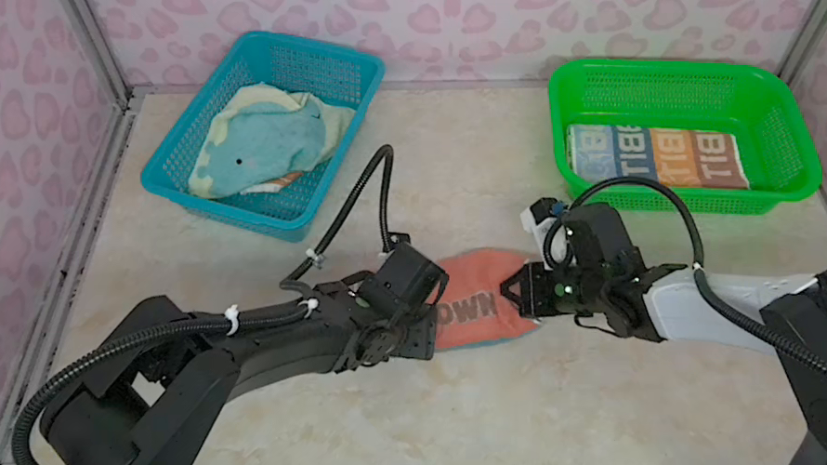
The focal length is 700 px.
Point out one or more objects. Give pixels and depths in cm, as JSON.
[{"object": "teal yellow hippo towel", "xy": [269, 136], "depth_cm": 109.4}, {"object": "teal plastic basket", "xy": [349, 80], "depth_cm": 115.6}]
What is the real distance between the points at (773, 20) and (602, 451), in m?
0.763
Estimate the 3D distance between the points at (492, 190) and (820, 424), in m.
0.629
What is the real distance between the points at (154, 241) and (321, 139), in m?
0.294
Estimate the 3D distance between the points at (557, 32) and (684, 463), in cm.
67.8
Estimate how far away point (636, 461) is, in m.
0.836
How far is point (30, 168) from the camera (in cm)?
101.8
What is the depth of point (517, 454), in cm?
83.9
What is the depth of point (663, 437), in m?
0.851
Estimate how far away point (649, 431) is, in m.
0.859
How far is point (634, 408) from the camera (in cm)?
87.6
